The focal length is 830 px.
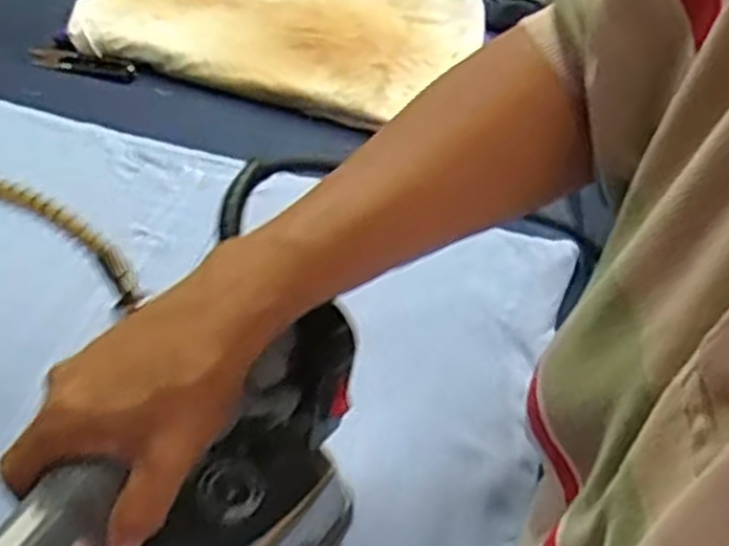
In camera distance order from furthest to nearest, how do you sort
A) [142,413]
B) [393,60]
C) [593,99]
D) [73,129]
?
[393,60] → [73,129] → [593,99] → [142,413]

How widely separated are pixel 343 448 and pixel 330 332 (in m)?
0.103

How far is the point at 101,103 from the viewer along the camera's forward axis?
28.14 inches

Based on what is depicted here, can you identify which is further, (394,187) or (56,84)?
(56,84)

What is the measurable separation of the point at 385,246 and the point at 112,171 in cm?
36.4

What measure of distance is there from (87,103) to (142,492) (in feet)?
1.614

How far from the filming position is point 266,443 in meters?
0.391

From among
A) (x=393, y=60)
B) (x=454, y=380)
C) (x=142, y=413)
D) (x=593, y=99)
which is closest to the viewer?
(x=142, y=413)

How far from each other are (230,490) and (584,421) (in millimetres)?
167

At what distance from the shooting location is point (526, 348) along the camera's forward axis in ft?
1.831

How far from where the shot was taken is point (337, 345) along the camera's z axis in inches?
15.90

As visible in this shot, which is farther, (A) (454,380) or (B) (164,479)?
(A) (454,380)

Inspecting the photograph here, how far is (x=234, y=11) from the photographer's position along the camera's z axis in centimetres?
80.6

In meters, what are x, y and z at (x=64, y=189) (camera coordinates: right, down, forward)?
(-0.229, -0.063, 0.627)

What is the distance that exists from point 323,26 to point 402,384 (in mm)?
419

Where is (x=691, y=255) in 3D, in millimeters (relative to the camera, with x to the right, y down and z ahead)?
(98, -5, 258)

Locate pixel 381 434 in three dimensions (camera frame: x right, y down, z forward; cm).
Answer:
(1.0, 9.6, 48.9)

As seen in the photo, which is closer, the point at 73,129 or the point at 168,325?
the point at 168,325

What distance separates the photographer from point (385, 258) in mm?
362

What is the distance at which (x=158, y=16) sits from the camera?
77.2 cm

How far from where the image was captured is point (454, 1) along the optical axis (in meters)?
0.846

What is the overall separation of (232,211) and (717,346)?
26.1 centimetres

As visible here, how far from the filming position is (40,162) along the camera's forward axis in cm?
65.5
